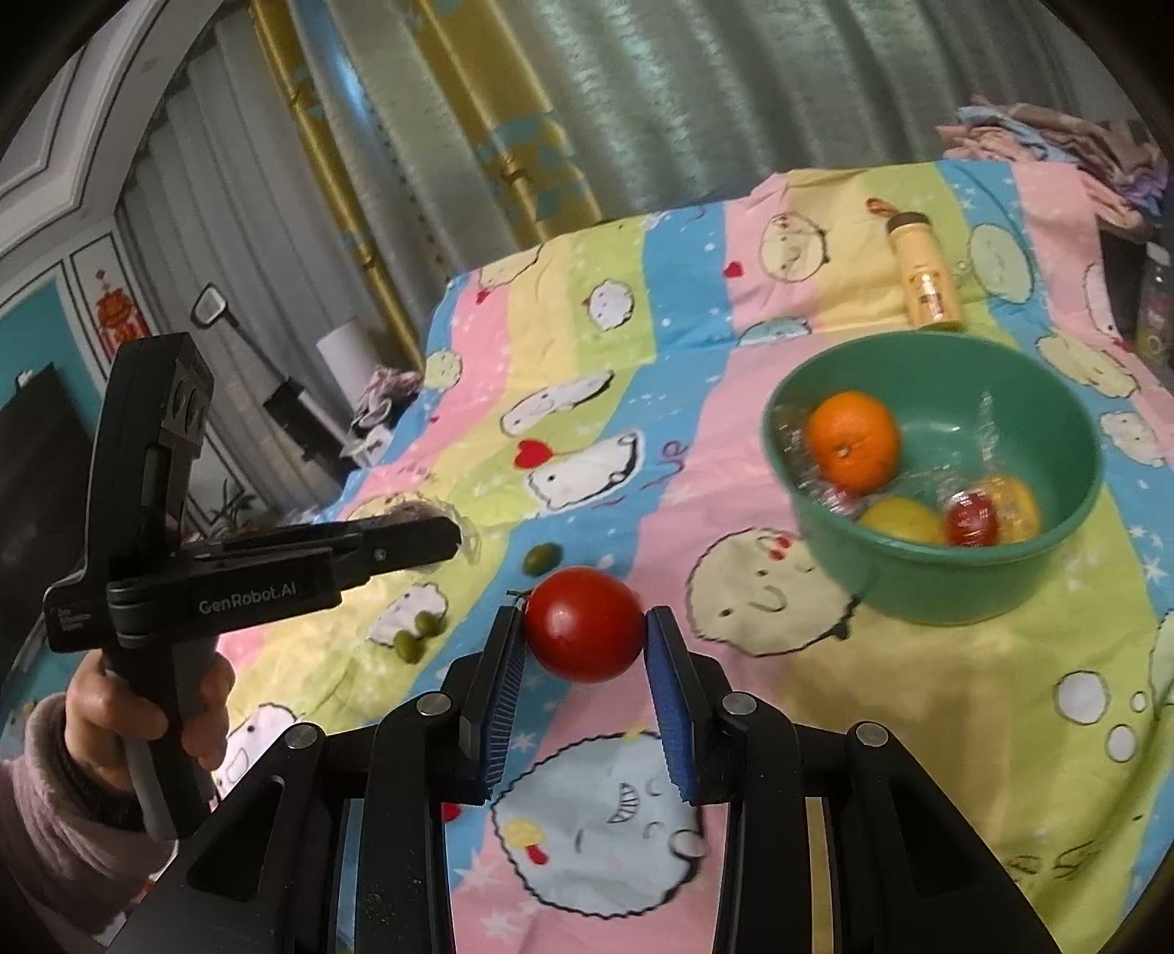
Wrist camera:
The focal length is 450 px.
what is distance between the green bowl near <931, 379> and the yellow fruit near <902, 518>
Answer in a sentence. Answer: A straight line from the green bowl near <931, 379> to the yellow fruit near <902, 518> would be 151 mm long.
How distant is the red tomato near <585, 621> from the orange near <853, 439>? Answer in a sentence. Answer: Going straight from the orange near <853, 439> to the red tomato near <585, 621> covers 215 mm.
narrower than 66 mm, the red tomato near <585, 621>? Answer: yes
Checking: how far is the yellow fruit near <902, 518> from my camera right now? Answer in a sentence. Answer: The distance between the lens and the yellow fruit near <902, 518> is 176 mm.
